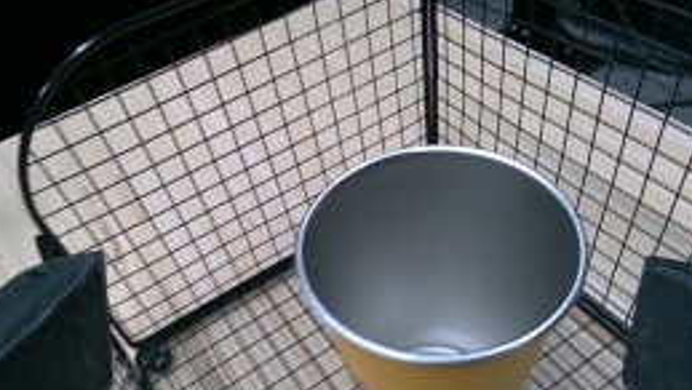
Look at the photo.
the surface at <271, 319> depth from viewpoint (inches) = 12.0
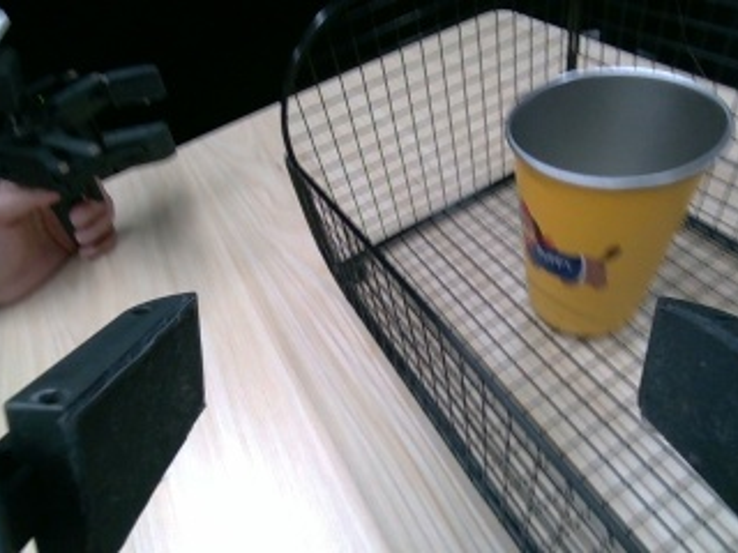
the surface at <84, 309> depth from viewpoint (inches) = 14.7
